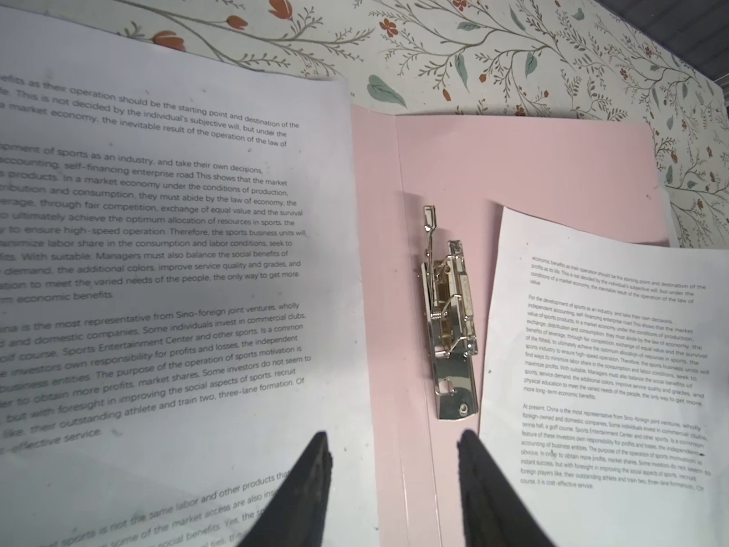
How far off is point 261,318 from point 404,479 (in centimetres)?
12.2

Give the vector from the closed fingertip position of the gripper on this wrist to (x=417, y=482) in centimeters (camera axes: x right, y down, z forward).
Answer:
(2.5, 6.7, 9.0)

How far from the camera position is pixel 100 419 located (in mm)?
143

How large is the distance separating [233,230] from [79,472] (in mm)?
114

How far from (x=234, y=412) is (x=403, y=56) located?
25.4 cm

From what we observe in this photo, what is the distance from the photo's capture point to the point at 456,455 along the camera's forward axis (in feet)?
0.636

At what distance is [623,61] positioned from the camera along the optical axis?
36.2 cm

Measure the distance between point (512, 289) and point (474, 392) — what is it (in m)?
0.076

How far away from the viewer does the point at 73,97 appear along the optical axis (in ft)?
0.519

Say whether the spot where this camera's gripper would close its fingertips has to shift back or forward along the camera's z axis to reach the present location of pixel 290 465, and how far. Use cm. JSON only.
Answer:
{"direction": "forward", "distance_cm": 7.0}

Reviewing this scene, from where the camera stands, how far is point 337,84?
0.203m

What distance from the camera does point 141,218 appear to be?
15.9 cm

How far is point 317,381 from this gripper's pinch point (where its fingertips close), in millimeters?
85

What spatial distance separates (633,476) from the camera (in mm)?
206

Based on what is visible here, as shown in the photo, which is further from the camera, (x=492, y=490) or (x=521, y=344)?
(x=521, y=344)

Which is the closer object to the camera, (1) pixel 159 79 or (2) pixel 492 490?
(2) pixel 492 490

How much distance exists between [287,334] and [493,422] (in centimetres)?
14.8

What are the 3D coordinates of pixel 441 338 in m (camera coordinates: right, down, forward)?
(0.051, 0.039, 0.196)

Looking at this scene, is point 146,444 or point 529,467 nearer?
point 146,444

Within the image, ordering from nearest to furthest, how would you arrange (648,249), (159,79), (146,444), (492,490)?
(492,490)
(146,444)
(159,79)
(648,249)

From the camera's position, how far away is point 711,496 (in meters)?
0.209

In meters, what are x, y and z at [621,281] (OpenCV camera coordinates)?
(0.207, 0.006, 0.227)

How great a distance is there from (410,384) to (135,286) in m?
0.154

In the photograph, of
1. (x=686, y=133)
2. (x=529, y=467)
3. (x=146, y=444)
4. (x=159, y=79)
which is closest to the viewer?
(x=146, y=444)

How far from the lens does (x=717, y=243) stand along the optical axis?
14.97 inches

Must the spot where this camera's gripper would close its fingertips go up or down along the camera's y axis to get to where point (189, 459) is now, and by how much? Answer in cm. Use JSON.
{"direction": "down", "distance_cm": 3.0}

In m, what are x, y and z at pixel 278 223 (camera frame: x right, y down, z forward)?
(-0.048, -0.026, 0.180)
